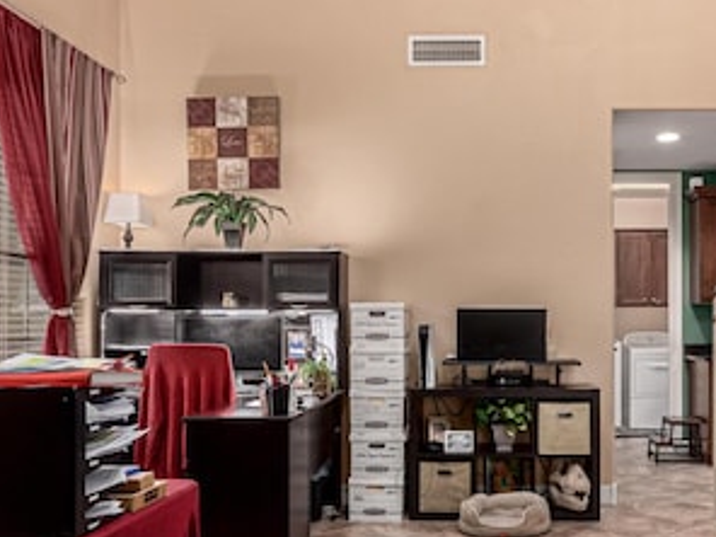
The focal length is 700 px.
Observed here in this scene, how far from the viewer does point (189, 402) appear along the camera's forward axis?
3772 mm

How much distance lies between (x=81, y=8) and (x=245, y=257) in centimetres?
201

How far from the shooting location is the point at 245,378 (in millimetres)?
4948

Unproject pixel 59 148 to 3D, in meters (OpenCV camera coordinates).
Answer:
(-1.80, -0.73, 4.74)

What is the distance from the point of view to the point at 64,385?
161 cm

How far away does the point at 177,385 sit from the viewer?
380 cm

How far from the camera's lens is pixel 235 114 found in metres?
5.59

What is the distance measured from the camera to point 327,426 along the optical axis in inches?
188

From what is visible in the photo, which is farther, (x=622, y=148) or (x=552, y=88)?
(x=622, y=148)

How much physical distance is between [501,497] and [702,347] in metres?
3.63

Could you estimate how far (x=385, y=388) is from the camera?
15.7 ft

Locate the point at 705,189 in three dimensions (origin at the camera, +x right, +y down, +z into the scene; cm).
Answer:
(348, -79, 661)

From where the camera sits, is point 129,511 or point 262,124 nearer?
point 129,511

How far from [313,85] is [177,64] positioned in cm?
105

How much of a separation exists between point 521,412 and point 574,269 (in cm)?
118

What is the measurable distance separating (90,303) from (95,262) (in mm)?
296

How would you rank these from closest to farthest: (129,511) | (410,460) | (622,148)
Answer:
(129,511), (410,460), (622,148)

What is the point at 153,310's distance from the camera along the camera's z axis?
199 inches

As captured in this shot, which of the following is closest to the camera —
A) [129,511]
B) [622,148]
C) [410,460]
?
[129,511]

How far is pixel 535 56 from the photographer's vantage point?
524 cm

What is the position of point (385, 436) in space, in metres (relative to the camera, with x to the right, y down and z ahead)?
(0.21, 1.16, 4.76)

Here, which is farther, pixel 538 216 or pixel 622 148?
pixel 622 148

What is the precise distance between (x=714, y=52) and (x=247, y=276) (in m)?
3.82
